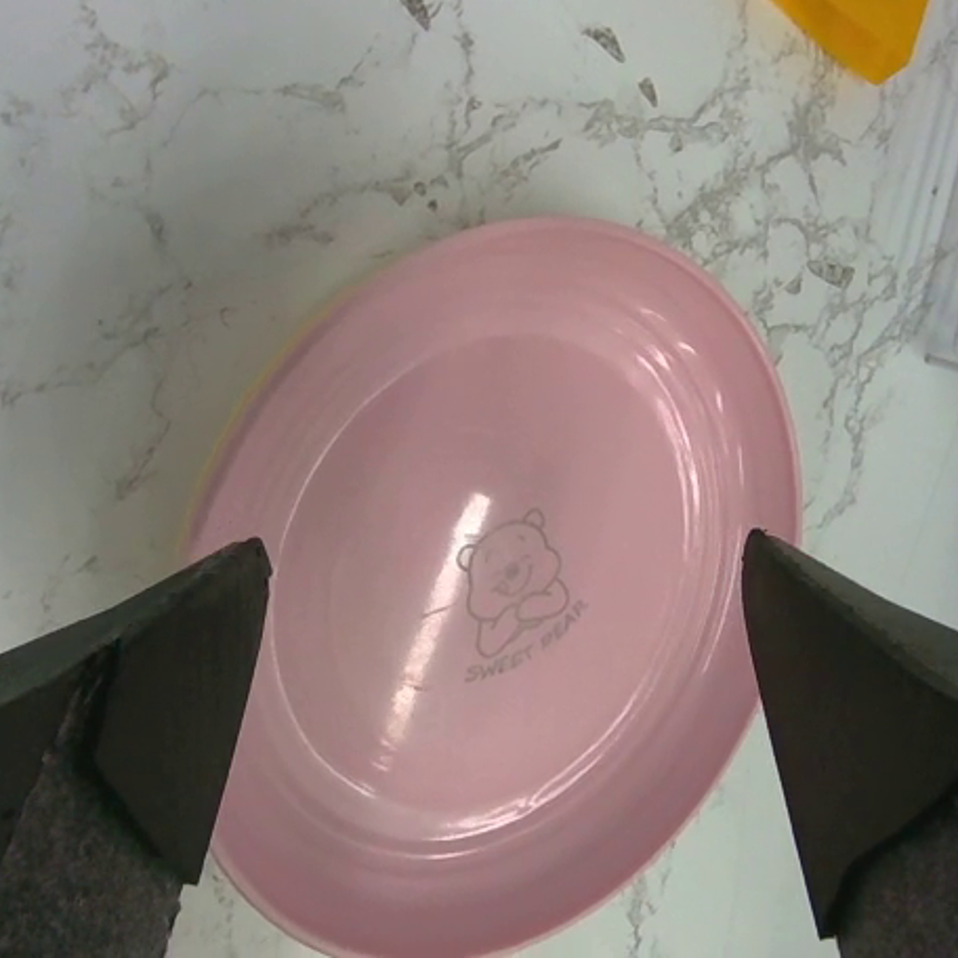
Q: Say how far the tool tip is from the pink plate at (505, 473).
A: 8.7 centimeters
